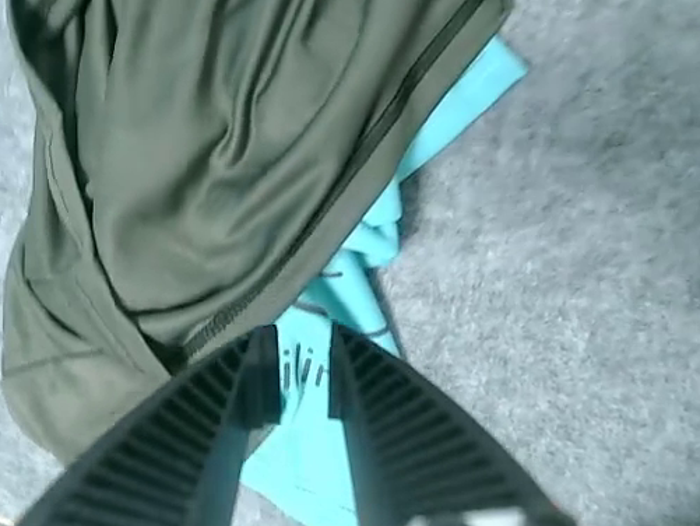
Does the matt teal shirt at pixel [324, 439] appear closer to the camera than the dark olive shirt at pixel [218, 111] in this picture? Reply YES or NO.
NO.

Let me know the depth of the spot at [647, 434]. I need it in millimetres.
Maybe 258 mm.

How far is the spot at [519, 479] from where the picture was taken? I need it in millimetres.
That's 87 mm.

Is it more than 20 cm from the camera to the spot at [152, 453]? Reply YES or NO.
NO.

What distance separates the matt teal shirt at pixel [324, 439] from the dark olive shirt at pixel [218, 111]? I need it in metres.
Estimated: 0.139 m.

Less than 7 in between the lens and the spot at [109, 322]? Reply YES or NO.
NO.

